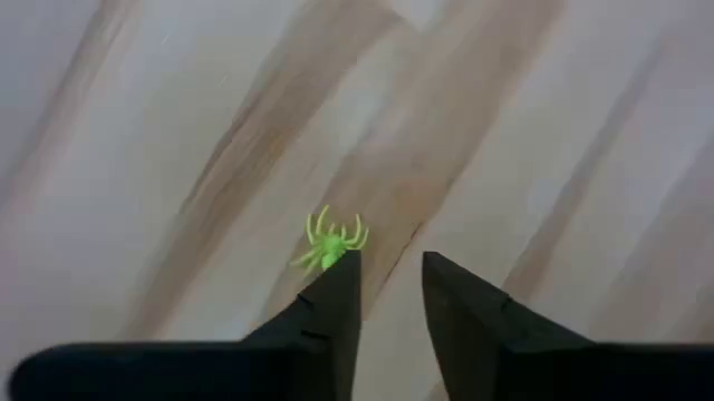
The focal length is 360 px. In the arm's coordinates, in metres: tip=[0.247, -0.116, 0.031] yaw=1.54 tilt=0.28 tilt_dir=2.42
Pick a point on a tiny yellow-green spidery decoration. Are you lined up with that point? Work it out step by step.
Tiny yellow-green spidery decoration: at (330, 244)
Spot straight below the gripper: (367, 237)
Gap right in the picture ≈ -0.016 m
Gap up in the picture ≈ -0.002 m
Picture right, in the arm's axes = (cos(yaw), sin(yaw)) = (cos(1.54), sin(1.54)) = (0.031, 1.000)
Picture up, in the arm's axes = (-sin(yaw), cos(yaw)) = (-1.000, 0.031)
Move = gap right × picture right + gap up × picture up = -0.016 × (0.031, 1.000) + (-0.002) × (-1.000, 0.031) = (0.002, -0.016) m
Target = tip + move = (0.247, -0.116) + (0.002, -0.016) = (0.249, -0.132) m
Distance to move = √(0.002² + (-0.016)²) = 0.016 m
Lined up (within 0.02 m)? 0.016 < 0.02, so yes
